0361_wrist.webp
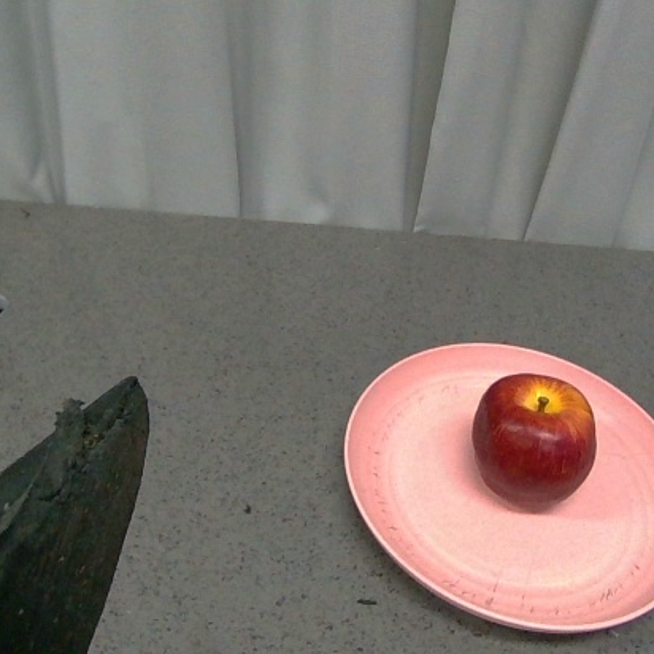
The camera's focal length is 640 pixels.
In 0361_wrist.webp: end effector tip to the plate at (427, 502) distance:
34.0 centimeters
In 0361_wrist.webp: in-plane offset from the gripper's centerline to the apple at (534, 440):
right by 10.2 centimeters, then down by 20.4 centimeters
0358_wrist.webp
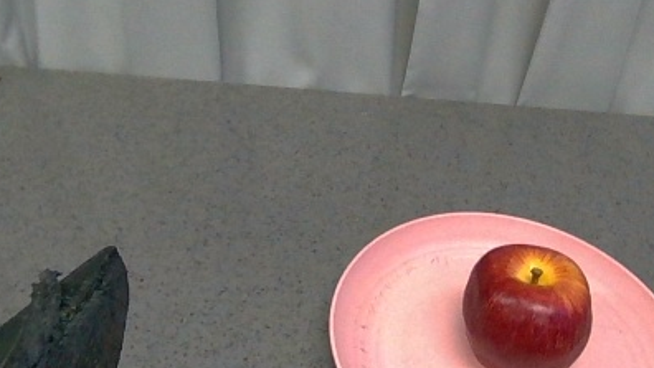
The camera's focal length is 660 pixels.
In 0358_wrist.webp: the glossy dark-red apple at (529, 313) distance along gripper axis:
19.9 centimeters
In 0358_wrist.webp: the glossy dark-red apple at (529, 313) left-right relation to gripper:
right
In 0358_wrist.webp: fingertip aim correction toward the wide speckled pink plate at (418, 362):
right by 4.4 centimeters, then down by 26.4 centimeters
